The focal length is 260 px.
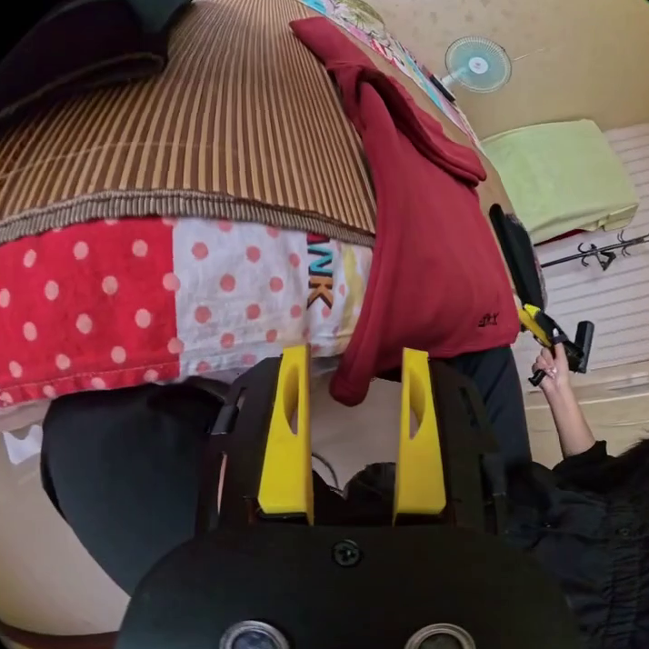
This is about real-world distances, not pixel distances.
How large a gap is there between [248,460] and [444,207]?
1.269ft

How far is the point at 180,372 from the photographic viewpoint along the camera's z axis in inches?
5.36

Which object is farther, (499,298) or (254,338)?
(499,298)

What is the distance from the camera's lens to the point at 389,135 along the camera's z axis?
0.754ft

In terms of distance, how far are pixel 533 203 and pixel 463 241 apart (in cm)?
179.8

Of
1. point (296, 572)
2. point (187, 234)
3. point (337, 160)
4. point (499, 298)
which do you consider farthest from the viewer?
point (499, 298)

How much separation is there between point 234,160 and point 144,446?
17.8cm

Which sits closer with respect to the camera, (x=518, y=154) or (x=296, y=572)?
(x=296, y=572)

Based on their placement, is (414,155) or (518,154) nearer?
(414,155)

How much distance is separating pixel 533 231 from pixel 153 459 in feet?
7.19

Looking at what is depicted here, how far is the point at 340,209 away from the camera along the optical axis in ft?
0.63

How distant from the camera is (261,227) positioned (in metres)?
0.15

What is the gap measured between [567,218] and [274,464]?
7.258 ft

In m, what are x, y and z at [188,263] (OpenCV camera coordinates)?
(-0.071, -0.033, 0.124)

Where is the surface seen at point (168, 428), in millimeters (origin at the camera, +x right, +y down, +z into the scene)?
(-92, 56, 126)

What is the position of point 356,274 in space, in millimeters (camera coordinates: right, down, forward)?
(25, -40, 199)

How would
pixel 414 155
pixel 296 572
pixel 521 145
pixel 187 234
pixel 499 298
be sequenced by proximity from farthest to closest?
1. pixel 521 145
2. pixel 499 298
3. pixel 414 155
4. pixel 187 234
5. pixel 296 572

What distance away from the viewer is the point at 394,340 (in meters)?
0.25

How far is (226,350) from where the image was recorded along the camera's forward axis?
0.491 feet

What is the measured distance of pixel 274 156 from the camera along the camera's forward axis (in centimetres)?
16.7

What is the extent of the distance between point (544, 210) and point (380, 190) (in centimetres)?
197.6

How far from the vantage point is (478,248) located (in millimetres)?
383

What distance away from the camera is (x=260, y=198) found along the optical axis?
0.487ft
